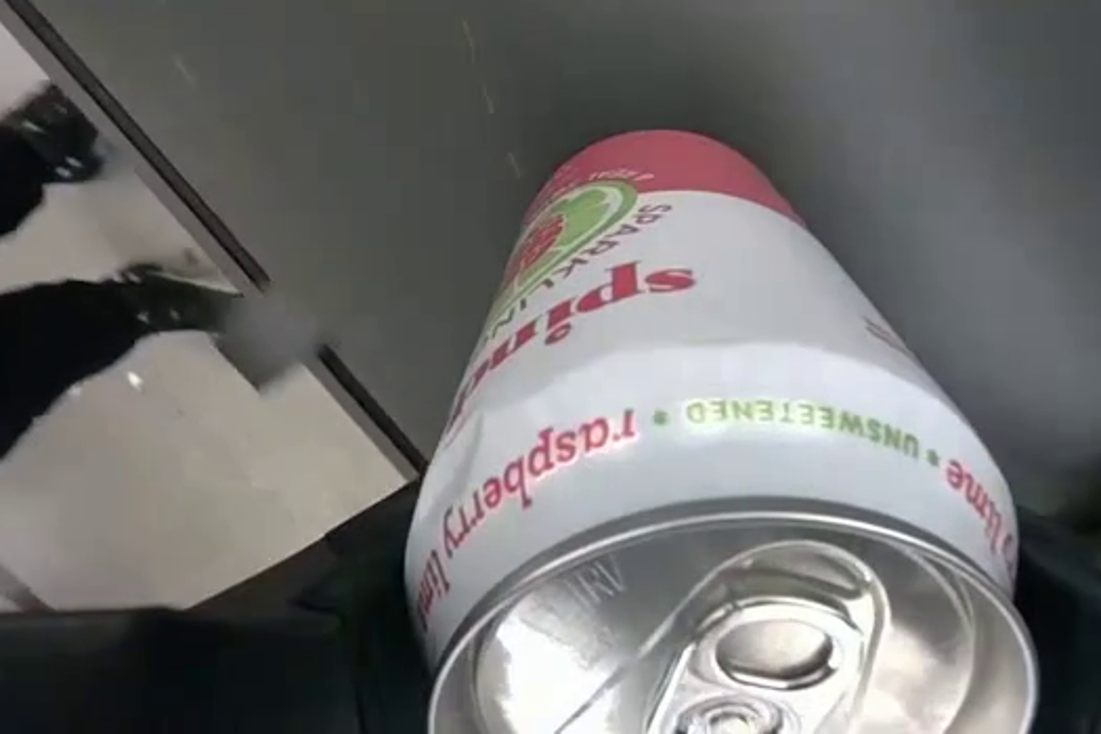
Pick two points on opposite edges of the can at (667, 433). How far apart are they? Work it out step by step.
Real size ≈ 5.6 cm
Opposite edges: (445, 433), (974, 433)
Size in pixels = 974 − 445 = 529 px
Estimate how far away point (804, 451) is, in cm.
6.0
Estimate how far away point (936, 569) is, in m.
0.06
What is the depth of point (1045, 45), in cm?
16.9
